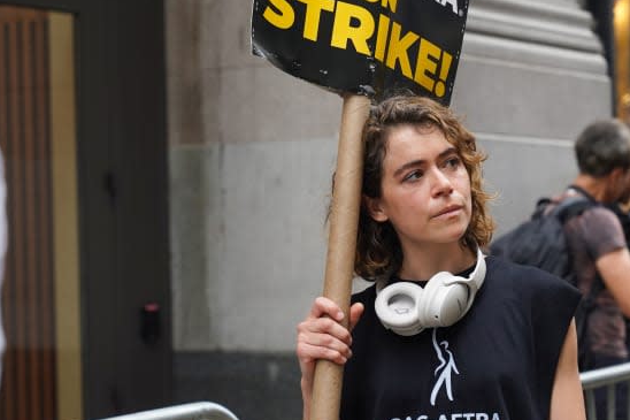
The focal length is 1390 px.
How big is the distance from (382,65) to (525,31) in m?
4.19

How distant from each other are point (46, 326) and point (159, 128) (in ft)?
3.64

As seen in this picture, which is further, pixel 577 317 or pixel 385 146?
pixel 577 317

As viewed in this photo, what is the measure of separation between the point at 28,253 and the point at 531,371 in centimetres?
356

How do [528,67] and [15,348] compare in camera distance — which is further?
[528,67]

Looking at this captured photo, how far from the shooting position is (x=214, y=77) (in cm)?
672

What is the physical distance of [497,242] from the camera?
20.7 feet

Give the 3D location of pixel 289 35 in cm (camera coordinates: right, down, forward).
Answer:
(-6, -43, 341)

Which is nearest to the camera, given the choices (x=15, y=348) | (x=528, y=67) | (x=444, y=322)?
(x=444, y=322)

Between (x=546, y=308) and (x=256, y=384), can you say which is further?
(x=256, y=384)

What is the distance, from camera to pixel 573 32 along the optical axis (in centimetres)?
802

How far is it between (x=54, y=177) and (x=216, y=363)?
118cm

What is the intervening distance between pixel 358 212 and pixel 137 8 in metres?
3.67

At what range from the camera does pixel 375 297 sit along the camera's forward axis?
11.0 ft

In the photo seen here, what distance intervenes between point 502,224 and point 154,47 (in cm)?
206

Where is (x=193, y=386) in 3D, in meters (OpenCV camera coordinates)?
(-0.58, 0.84, 6.68)

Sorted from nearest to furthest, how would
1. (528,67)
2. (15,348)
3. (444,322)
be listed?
(444,322), (15,348), (528,67)

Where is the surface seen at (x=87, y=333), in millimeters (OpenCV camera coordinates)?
(-1037, 563, 6401)

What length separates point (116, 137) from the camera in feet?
21.4

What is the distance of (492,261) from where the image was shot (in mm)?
3366

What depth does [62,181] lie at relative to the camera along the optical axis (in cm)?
635

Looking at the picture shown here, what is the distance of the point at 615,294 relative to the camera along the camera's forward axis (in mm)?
6165

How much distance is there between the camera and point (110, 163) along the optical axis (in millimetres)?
6506
